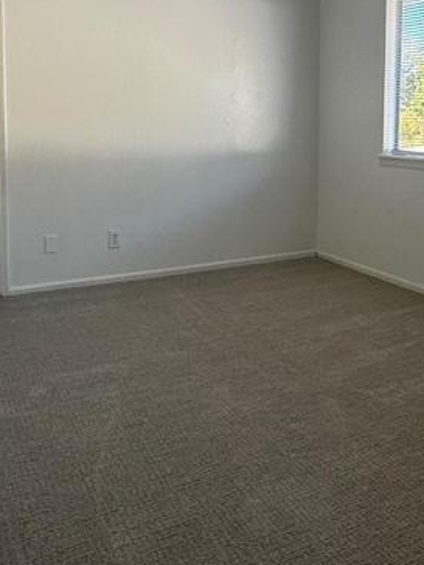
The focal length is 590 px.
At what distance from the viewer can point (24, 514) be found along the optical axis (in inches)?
78.1

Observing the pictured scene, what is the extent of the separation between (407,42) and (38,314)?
3.09 m

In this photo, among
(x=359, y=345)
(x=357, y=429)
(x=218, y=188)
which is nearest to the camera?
(x=357, y=429)

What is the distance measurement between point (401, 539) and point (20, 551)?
42.1 inches

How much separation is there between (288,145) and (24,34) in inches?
88.4

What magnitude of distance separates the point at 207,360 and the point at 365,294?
4.91 feet

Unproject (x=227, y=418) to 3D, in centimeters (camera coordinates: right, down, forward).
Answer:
(7, 50, 249)

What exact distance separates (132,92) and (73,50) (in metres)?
0.50

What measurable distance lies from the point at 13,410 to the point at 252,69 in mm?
3081

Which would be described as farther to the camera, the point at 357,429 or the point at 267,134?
the point at 267,134

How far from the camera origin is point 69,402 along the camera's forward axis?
2632mm

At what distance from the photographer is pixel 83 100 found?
3.90 meters

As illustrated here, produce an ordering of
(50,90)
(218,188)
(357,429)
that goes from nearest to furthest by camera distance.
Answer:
(357,429) < (50,90) < (218,188)

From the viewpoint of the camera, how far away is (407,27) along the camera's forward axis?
386cm

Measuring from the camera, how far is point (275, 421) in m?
2.46

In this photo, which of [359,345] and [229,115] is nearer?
[359,345]

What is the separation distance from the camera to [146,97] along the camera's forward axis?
4.09m

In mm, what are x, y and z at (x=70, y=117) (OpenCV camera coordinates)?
(-970, -1151, 3900)

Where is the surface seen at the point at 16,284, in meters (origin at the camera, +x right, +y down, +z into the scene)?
(-1.30, -0.03, 4.04)

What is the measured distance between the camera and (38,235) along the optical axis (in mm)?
4022

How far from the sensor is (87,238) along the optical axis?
4189 millimetres

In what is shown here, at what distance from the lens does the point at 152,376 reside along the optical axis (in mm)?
2861

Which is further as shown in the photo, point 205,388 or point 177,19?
point 177,19
